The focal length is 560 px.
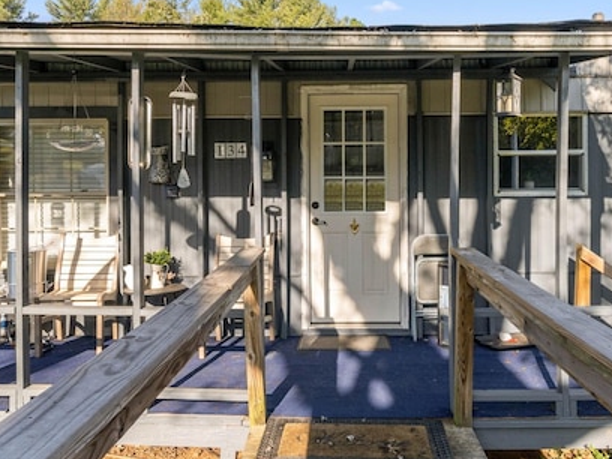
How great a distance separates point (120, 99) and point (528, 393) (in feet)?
12.6

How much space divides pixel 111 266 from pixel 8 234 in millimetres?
1072

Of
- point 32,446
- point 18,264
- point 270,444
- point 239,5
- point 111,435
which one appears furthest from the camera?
point 239,5

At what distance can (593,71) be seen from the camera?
15.3ft

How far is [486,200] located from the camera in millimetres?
4763

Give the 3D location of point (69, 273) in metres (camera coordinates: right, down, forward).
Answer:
(-1.96, 0.36, 4.80)

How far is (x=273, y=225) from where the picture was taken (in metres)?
4.88

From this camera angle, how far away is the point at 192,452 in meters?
4.28

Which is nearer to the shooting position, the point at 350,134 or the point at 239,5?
the point at 350,134

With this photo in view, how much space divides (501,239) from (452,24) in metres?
1.89

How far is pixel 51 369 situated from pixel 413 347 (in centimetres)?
266

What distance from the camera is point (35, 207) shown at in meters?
5.07

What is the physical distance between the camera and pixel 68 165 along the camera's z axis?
5010mm

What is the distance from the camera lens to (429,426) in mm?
2956

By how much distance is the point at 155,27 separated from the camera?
3.40 metres

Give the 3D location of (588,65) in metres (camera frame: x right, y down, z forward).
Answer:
(2.44, -1.42, 4.66)

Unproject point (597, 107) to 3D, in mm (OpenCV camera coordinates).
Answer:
(2519, -1056, 4683)

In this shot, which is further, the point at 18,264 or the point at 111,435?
the point at 18,264

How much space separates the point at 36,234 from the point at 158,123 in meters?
1.46

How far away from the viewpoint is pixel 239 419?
3094 millimetres

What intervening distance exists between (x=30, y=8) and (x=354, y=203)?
750 inches

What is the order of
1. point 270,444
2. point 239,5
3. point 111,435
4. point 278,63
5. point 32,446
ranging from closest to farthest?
1. point 32,446
2. point 111,435
3. point 270,444
4. point 278,63
5. point 239,5

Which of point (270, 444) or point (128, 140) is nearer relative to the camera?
point (270, 444)
